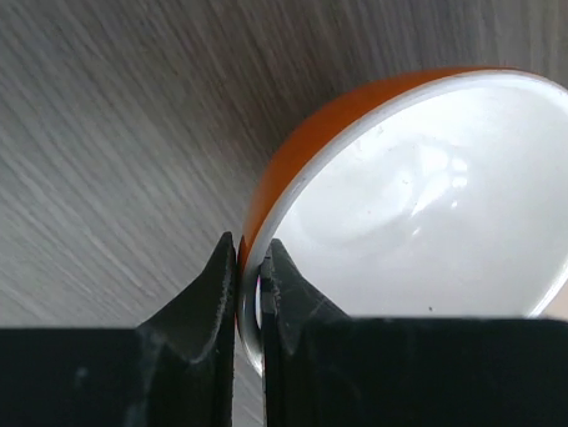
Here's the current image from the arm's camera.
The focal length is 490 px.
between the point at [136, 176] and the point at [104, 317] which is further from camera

point at [104, 317]

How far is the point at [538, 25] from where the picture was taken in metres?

0.205

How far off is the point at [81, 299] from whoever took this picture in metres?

0.191

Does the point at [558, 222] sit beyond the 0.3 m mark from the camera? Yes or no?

no

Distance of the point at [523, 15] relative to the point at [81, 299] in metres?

0.211

